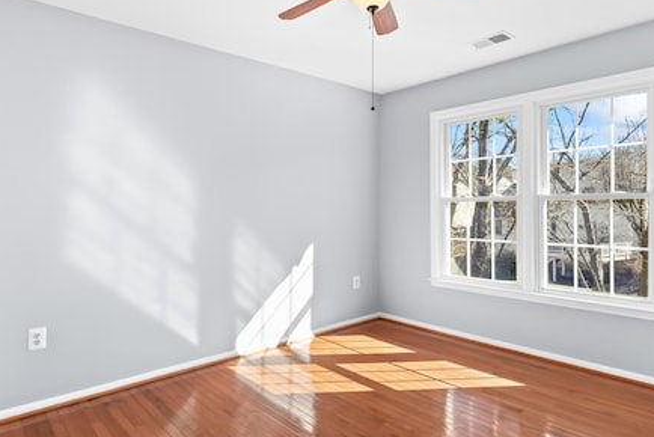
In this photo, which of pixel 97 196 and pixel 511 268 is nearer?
pixel 97 196

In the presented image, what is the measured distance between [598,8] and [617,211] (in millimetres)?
1475

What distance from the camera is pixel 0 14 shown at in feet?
8.02

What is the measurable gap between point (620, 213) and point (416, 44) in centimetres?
199

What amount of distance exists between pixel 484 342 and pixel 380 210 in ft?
5.55

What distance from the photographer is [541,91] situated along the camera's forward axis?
359 cm

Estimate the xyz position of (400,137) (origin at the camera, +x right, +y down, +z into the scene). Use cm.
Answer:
(79, -89, 470)

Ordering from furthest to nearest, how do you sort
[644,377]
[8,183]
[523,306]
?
[523,306] > [644,377] > [8,183]

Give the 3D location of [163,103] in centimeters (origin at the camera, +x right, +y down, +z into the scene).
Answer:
(-123, -87, 317)

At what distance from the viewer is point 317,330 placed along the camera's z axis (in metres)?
4.37

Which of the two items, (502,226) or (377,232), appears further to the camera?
(377,232)

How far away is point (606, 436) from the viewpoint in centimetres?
254

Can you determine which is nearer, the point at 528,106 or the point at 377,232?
the point at 528,106

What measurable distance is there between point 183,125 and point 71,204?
977 millimetres

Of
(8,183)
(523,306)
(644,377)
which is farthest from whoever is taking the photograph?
(523,306)

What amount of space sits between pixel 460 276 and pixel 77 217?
3.37 metres

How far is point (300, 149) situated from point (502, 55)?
1955 mm

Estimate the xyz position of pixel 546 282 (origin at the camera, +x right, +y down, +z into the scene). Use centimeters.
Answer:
(181, 52, 374)

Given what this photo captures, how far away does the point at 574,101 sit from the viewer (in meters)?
3.49

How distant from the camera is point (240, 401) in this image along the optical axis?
288cm

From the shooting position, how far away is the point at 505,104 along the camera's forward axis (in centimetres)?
383

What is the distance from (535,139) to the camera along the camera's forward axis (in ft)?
12.1

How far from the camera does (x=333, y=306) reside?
453cm
